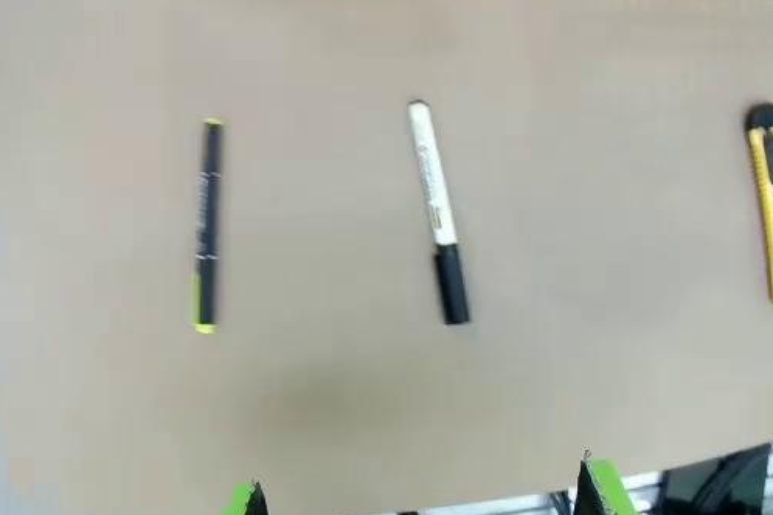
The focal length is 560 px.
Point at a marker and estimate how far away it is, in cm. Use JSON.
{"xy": [432, 172], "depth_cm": 32.9}
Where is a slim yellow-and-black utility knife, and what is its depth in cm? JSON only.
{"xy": [766, 121], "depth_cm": 30.8}
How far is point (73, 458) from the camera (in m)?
0.368
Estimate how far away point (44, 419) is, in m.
0.364
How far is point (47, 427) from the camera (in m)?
0.365
